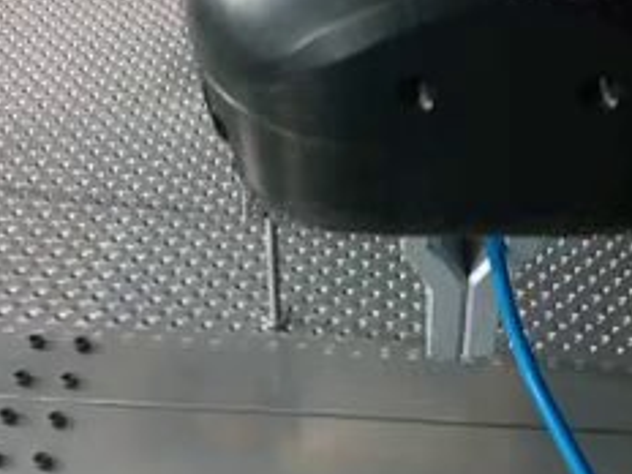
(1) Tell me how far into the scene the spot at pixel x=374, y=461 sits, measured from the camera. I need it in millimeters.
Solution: About 530 millimeters from the camera.
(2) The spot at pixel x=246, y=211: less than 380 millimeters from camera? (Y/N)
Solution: N.
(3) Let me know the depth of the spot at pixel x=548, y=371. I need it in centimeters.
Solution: Depth: 58.4 centimeters.
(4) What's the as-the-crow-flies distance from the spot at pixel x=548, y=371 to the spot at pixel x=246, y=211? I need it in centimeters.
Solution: Around 27.6 centimeters, point to point.
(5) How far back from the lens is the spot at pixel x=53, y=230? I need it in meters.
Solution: The camera is 0.677 meters from the spot at pixel x=53, y=230.
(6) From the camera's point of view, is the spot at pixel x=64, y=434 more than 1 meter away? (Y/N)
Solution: N.
